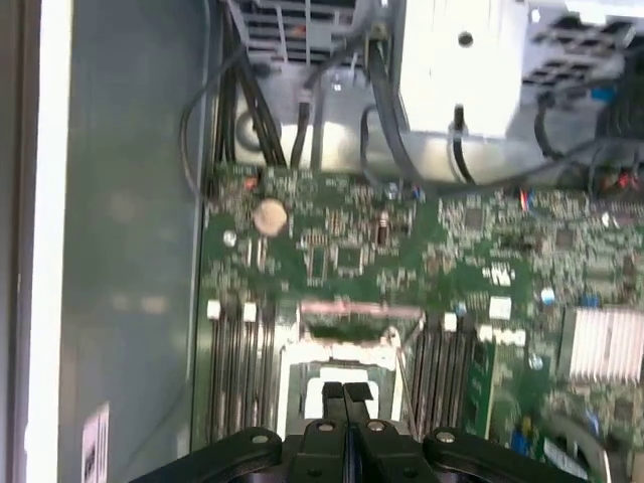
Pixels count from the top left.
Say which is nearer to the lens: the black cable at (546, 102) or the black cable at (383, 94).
The black cable at (383, 94)
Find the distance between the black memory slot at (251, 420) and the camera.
24.8 cm
